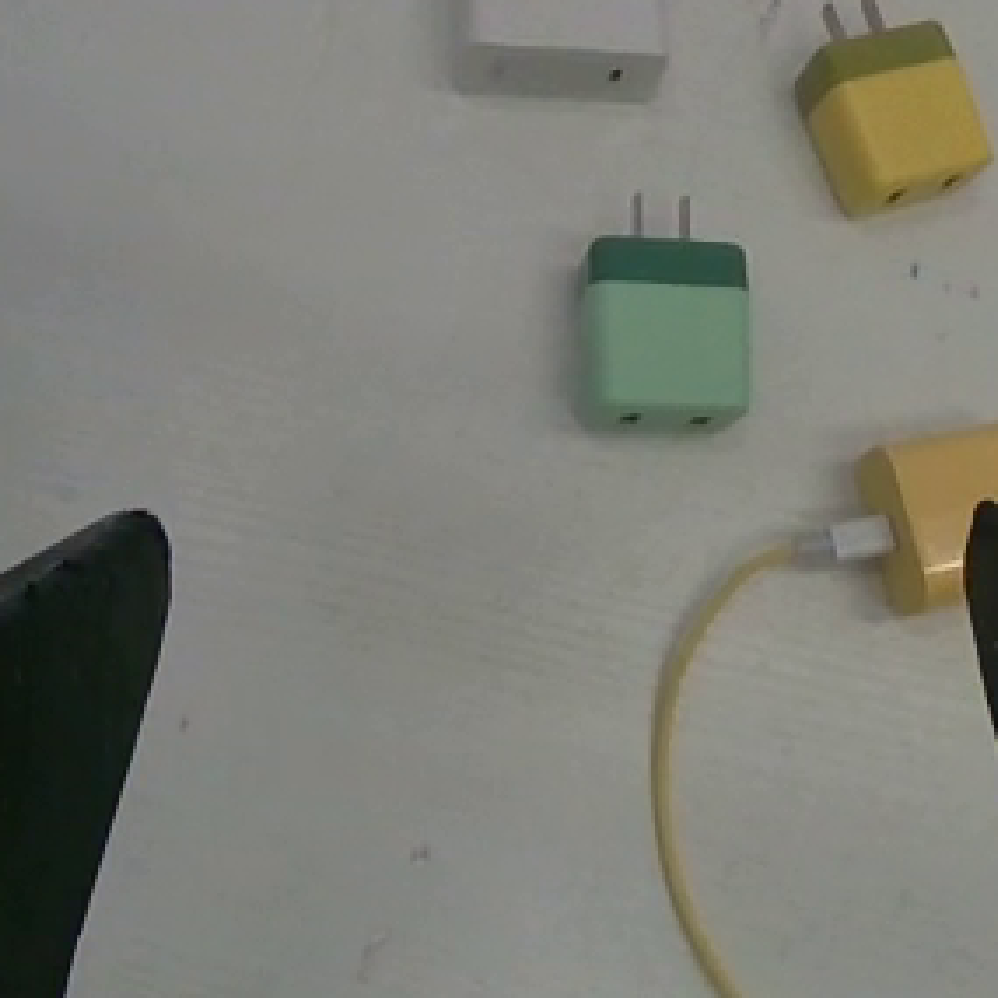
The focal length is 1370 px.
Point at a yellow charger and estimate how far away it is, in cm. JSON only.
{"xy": [884, 96], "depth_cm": 37.0}
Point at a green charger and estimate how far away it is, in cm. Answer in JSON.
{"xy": [667, 299], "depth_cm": 33.8}
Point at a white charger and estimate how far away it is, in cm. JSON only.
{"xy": [565, 19], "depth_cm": 35.7}
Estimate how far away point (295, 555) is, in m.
0.327
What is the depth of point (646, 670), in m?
0.336
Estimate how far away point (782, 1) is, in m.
0.405
